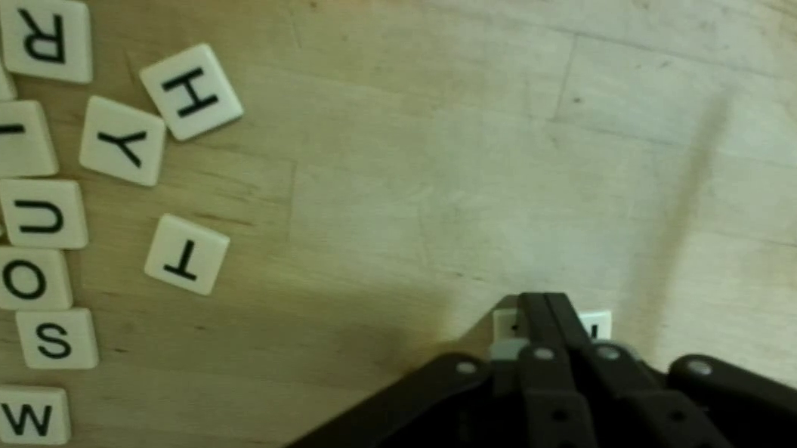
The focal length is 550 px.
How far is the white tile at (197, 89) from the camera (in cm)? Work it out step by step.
Actual size ≈ 1.9 cm
Opposite edges: (158, 109), (225, 76)
Size in the image = √((225 - 158)² + (109 - 76)²) = 75 px
Depth = focal length × actual size / size in the image = 550 × 1.9 / 75 = 13.9 cm
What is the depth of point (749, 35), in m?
0.15
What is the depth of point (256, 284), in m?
0.16
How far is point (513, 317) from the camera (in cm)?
17.3
